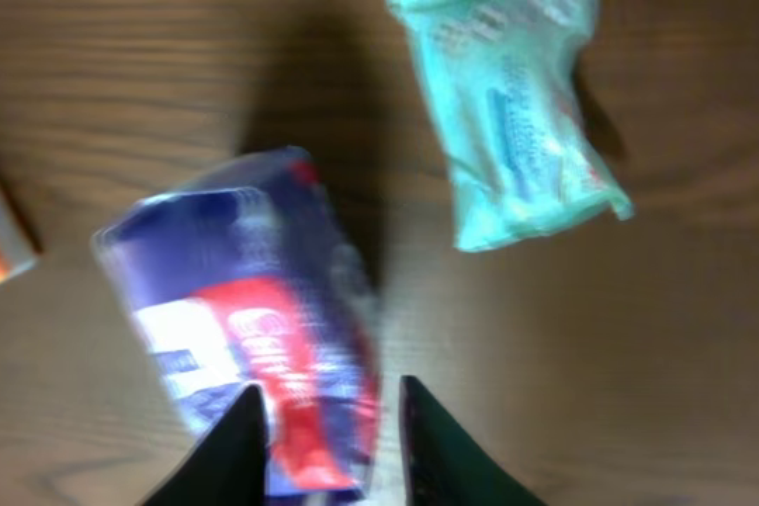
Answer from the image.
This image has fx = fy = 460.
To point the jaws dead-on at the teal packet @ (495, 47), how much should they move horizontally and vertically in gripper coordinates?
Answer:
6.9 centimetres right, then 7.0 centimetres up
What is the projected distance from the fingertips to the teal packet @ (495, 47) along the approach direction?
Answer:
12.7 centimetres
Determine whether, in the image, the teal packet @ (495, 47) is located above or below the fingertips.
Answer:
above
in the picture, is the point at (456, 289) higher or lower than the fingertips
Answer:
higher
